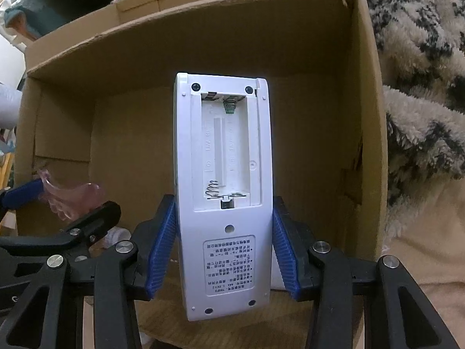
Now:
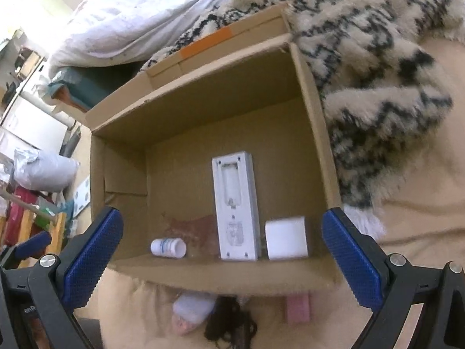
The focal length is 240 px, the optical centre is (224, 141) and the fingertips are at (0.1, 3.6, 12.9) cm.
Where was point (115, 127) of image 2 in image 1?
[59, 68]
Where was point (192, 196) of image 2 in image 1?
[147, 175]
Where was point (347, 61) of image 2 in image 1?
[392, 52]
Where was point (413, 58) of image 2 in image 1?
out of view
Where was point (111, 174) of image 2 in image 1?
[45, 131]
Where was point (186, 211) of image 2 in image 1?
[137, 194]
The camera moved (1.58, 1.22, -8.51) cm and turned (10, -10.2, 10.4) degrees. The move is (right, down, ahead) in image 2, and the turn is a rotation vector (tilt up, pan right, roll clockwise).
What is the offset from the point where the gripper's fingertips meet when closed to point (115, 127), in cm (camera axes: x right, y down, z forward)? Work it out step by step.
Same point in image 1: (59, 68)
Lens distortion: too large to triangulate
Depth ≈ 28.7 cm
Right of the camera ≈ -14.0 cm
Down from the camera ≈ -1.9 cm
From the fingertips = (right, down, depth) - fingertips = (-14.0, -1.9, 28.7) - (0.1, 3.6, 12.9) = (-14.1, -5.5, 15.8) cm
Would the fingertips close on that exact spot? no
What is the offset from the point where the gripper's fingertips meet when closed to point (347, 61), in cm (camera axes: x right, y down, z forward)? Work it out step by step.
Same point in image 1: (392, 52)
Lens distortion: too large to triangulate
Depth ≈ 22.1 cm
Right of the camera ≈ 13.1 cm
Down from the camera ≈ -8.5 cm
From the fingertips = (right, down, depth) - fingertips = (13.1, -8.5, 22.1) - (0.1, 3.6, 12.9) = (13.0, -12.1, 9.2) cm
Would the fingertips close on that exact spot? no
